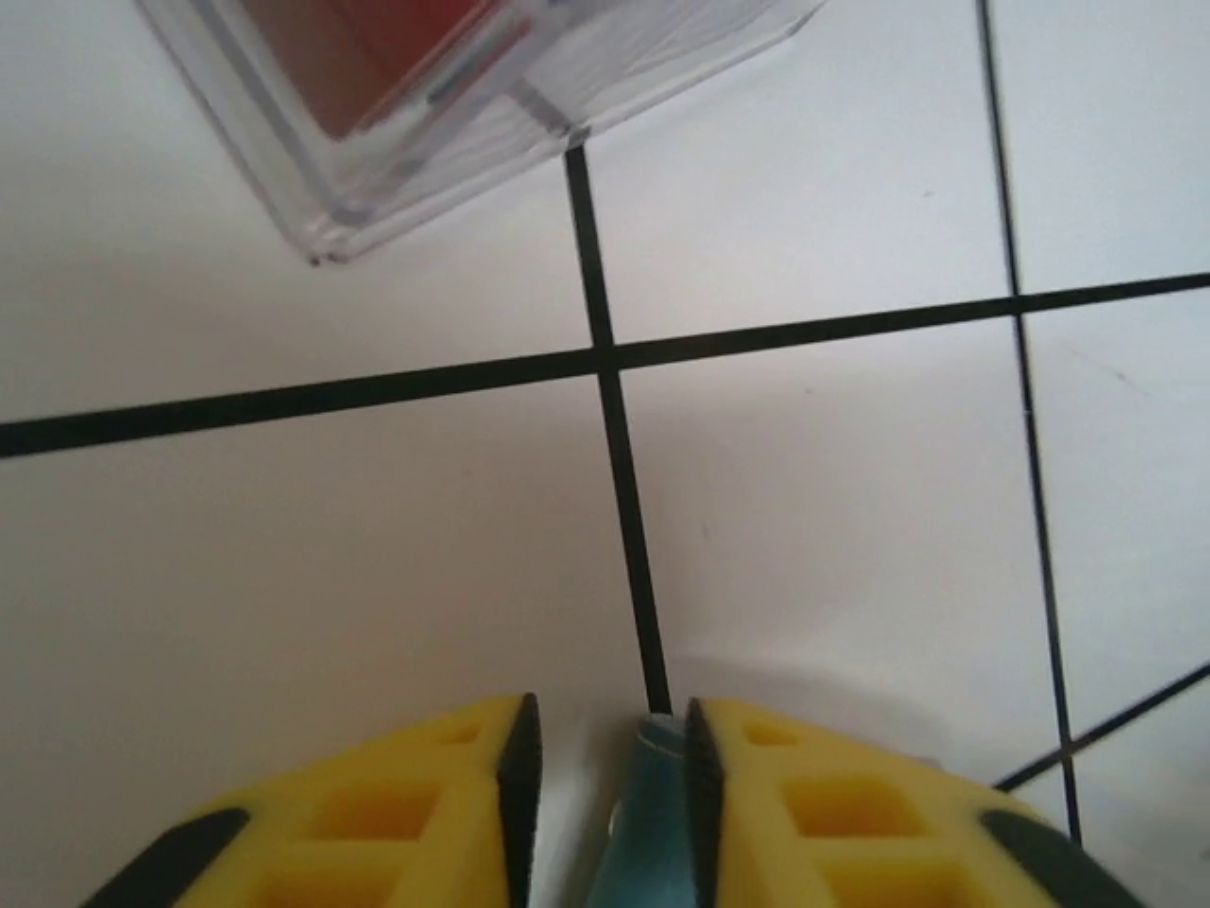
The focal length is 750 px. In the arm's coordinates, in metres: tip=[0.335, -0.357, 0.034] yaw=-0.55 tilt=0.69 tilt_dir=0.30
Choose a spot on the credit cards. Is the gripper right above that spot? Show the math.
Credit cards: pixel (407, 57)
Going straight down, the gripper lands at: (548, 692)
Error right in the image ~ -0.029 m
Error up in the image ~ 0.075 m
Image right, in the arm's axes = (cos(yaw), sin(yaw)) = (cos(-0.55), sin(-0.55)) = (0.853, -0.523)
Image up, in the arm's axes = (-sin(yaw), cos(yaw)) = (0.523, 0.853)
Move = error right * image right + error up * image up = -0.029 * (0.853, -0.523) + 0.075 * (0.523, 0.853) = (0.014, 0.079) m
Goal = tip + move = (0.335, -0.357) + (0.014, 0.079) = (0.349, -0.278) m
Length of the move = sqrt(0.014**2 + 0.079**2) = 0.080 m
Lined up (within 0.02 m)? 0.080 >= 0.02, so no
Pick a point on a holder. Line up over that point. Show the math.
Holder: pixel (653, 816)
Going straight down, the gripper lands at: (548, 692)
Error right in the image ~ 0.011 m
Error up in the image ~ -0.017 m
Image right, in the arm's axes = (cos(yaw), sin(yaw)) = (cos(-0.55), sin(-0.55)) = (0.853, -0.523)
Image up, in the arm's axes = (-sin(yaw), cos(yaw)) = (0.523, 0.853)
Move = error right * image right + error up * image up = 0.011 * (0.853, -0.523) + (-0.017) * (0.523, 0.853) = (0.000, -0.020) m
Goal = tip + move = (0.335, -0.357) + (0.000, -0.020) = (0.335, -0.377) m
Length of the move = sqrt(0.000**2 + (-0.020)**2) = 0.02000 m
Lined up already (within 0.02 m)? 0.02000 >= 0.02, so no
